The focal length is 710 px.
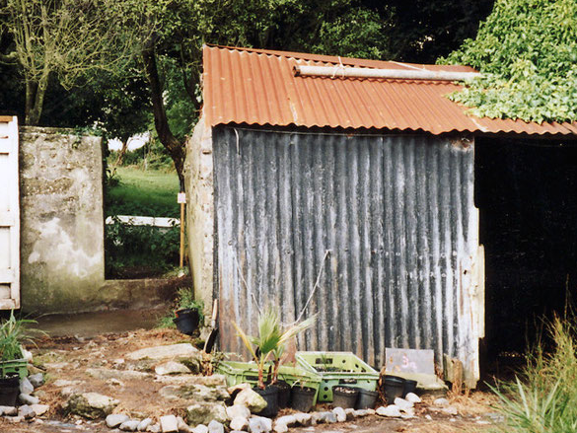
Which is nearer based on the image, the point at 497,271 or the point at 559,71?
the point at 559,71

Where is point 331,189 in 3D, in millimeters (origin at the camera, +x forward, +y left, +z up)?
(7813, -472, 289)

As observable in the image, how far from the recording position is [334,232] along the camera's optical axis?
7.82 meters

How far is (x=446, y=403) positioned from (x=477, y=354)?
2.80 ft

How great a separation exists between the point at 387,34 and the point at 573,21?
8083 mm

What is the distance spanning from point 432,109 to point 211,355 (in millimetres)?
3754

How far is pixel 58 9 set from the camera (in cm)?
1315

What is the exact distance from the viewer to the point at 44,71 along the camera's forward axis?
1260 cm

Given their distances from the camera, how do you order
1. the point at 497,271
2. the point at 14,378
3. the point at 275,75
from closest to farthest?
the point at 14,378 → the point at 275,75 → the point at 497,271

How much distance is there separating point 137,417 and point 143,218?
11.1 meters

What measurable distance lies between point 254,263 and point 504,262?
5.28 m

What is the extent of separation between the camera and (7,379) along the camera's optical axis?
6.11 metres

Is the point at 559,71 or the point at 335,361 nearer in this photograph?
the point at 335,361

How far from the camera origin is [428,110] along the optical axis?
827 cm

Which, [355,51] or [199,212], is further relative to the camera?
[355,51]

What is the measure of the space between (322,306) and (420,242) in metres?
1.31

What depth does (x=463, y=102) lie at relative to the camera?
8.59 metres

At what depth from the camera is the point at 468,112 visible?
8.23 metres

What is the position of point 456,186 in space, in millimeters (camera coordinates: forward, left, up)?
(7971, -1858, 326)

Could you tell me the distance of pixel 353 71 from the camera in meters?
8.96

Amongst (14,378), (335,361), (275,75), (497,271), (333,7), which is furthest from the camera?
(333,7)

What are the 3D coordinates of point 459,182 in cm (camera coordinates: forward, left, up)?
(797, -189, 37)

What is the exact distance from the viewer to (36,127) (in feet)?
34.5
